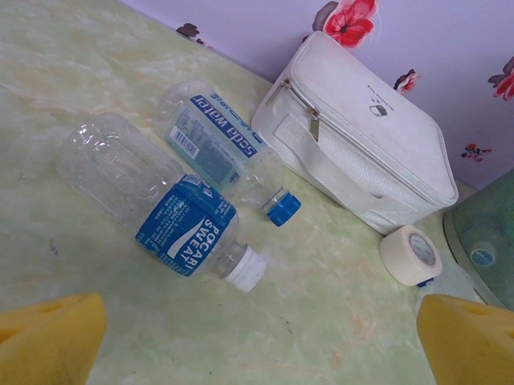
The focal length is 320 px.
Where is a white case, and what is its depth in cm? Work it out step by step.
Position in the image: (341, 128)
Opposite edges: (279, 78), (441, 207)
Size in pixels = √((441 − 279)² + (207 − 78)²) = 207 px
Physical size ≈ 23.4 cm
Depth = focal length × physical size / size in pixels = 320 × 23.4 / 207 = 36.2 cm
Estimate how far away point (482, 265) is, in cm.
44.7
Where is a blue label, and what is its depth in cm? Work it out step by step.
Position in the image: (188, 222)
Opposite edges: (159, 260), (213, 189)
Size in pixels = √((213 − 159)² + (260 − 189)²) = 89 px
Physical size ≈ 6.1 cm
Depth = focal length × physical size / size in pixels = 320 × 6.1 / 89 = 21.9 cm
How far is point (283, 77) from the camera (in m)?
0.345
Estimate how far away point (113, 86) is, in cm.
32.1
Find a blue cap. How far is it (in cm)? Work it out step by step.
Position in the image: (284, 208)
Opposite edges: (272, 221), (296, 197)
Size in pixels = √((296 − 272)² + (221 − 197)²) = 34 px
Physical size ≈ 3.2 cm
Depth = focal length × physical size / size in pixels = 320 × 3.2 / 34 = 30.1 cm
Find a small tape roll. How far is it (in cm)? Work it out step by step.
Position in the image: (409, 256)
Opposite edges: (395, 231), (424, 280)
Size in pixels = √((424 − 395)² + (280 − 231)²) = 57 px
Physical size ≈ 6.4 cm
Depth = focal length × physical size / size in pixels = 320 × 6.4 / 57 = 35.9 cm
